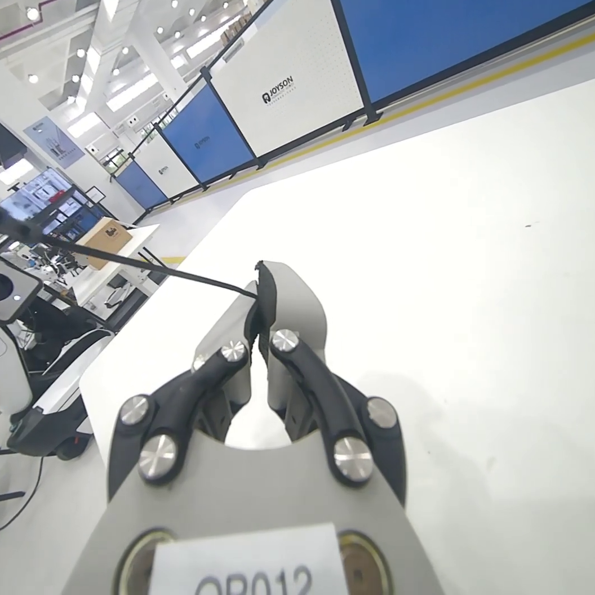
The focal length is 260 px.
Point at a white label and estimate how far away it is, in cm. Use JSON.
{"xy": [298, 560], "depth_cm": 4.1}
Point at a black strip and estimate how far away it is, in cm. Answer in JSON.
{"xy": [362, 89], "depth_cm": 199.7}
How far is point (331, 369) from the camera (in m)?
0.211
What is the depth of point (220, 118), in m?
2.834
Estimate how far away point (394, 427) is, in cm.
6.7
